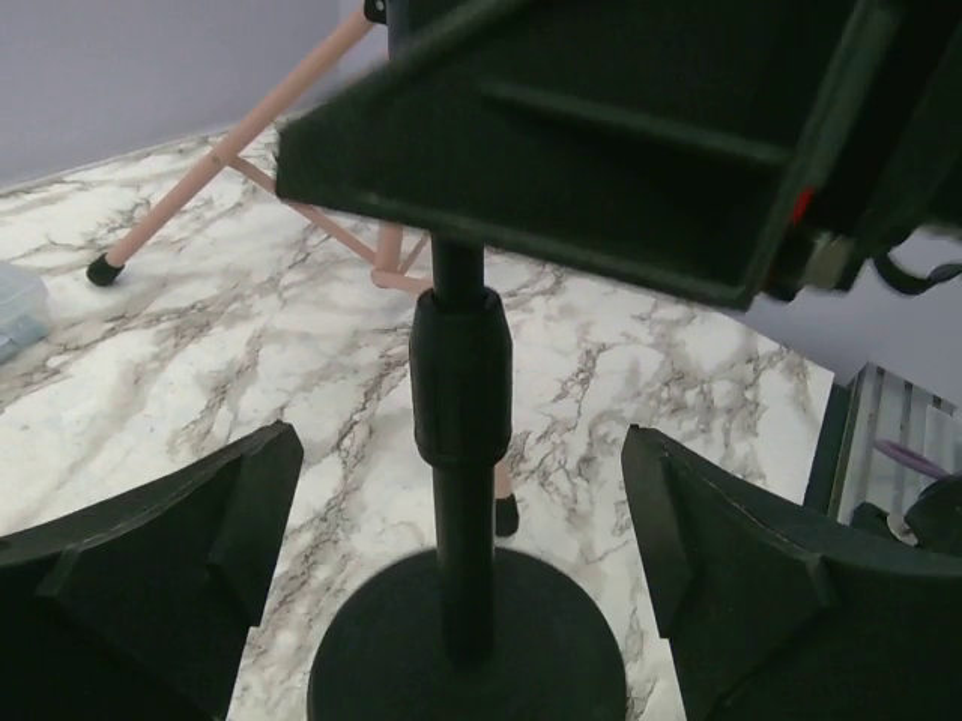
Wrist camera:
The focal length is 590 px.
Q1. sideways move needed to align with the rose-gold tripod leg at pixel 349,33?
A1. Left: 7.5 centimetres.

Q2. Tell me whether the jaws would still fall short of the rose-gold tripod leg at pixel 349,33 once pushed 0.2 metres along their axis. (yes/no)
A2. Yes.

